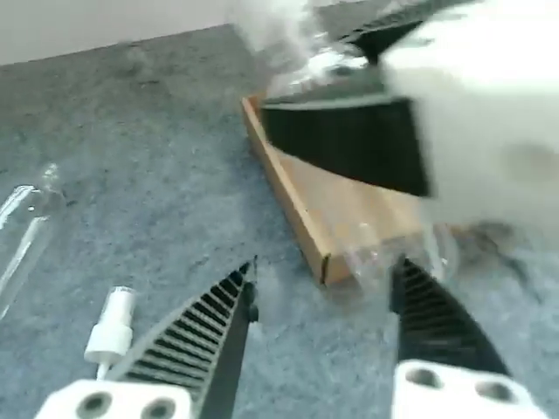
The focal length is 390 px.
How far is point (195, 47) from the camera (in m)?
0.409
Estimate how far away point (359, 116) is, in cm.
8.8
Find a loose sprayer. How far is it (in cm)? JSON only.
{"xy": [108, 330], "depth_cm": 22.1}
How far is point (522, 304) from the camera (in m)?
0.239
